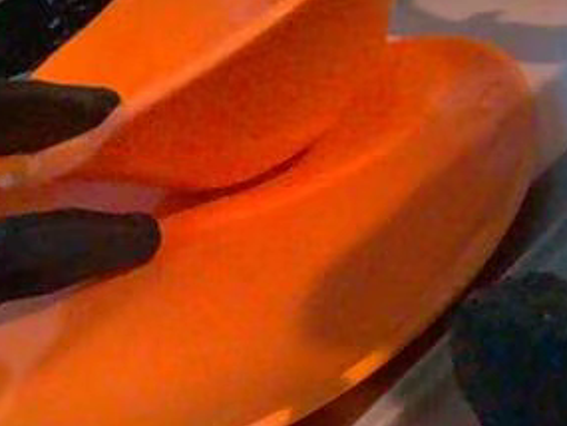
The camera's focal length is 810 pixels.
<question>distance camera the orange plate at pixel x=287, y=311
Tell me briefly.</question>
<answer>Looks like 0.207 metres.</answer>
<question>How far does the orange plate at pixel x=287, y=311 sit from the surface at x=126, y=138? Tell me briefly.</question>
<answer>Roughly 0.071 metres in a straight line.</answer>
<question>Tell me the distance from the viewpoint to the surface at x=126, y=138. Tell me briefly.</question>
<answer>Its depth is about 0.231 metres.</answer>
